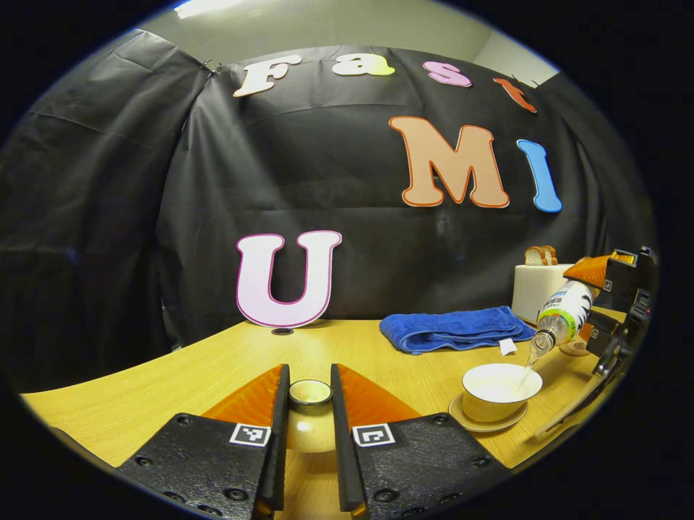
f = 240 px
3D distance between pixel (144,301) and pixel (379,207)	75.3 cm
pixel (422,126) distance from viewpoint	58.2 cm
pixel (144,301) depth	47.4 cm
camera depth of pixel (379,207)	61.9 cm
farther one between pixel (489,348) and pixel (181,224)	pixel (181,224)
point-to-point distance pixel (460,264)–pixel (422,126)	48.6 cm
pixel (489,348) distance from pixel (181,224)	85.8 cm
